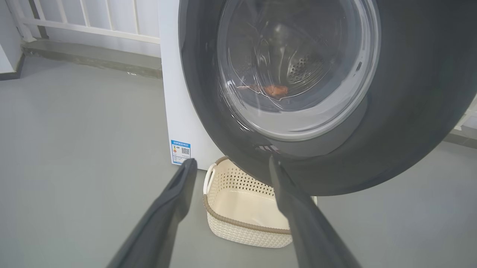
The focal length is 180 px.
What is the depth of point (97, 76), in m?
1.101
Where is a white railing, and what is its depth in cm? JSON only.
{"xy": [94, 30], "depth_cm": 113.6}
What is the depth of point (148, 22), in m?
1.088
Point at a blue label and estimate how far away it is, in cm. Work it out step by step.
Pixel: (180, 150)
Edge pixels: (171, 152), (190, 152)
Size in pixels = 190 - 171 = 19 px
Physical size: about 6.6 cm
Distance from the camera = focal length * physical size / size in pixels = 180 * 6.6 / 19 = 62.5 cm
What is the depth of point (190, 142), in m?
0.572
